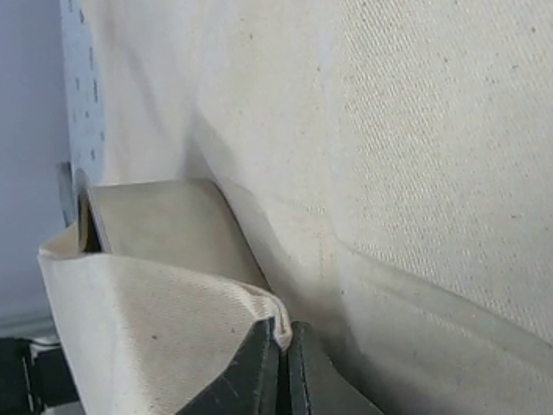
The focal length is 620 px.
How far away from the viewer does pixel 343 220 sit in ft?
0.444

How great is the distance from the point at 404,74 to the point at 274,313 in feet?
0.212

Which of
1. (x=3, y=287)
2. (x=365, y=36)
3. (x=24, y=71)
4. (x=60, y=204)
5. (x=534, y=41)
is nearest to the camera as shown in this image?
(x=534, y=41)

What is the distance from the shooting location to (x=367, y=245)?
0.128 meters

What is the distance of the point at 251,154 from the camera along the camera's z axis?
0.595 feet

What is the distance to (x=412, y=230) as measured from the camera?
0.370ft

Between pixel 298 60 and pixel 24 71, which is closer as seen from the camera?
pixel 298 60

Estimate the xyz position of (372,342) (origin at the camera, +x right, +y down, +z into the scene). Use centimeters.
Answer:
(2.1, 2.9, 13.0)

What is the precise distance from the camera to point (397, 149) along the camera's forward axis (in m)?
0.115

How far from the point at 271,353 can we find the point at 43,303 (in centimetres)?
97.7

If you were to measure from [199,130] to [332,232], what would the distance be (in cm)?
10.2

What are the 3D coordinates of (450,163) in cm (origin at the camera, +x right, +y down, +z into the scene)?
(2.9, -0.7, 10.1)

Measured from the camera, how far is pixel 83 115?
1.861 feet

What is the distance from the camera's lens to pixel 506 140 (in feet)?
0.292

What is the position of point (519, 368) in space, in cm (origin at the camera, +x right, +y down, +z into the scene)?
(3.7, 2.4, 9.1)

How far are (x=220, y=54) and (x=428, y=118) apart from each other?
0.106m

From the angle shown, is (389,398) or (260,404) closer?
(260,404)

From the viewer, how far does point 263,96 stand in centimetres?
16.8

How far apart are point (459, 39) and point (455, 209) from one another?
2.7 cm

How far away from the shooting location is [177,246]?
0.596 ft

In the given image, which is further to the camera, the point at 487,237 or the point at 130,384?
the point at 130,384

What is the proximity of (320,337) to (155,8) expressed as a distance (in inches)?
6.82

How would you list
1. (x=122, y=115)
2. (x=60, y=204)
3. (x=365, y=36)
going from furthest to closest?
(x=60, y=204) → (x=122, y=115) → (x=365, y=36)
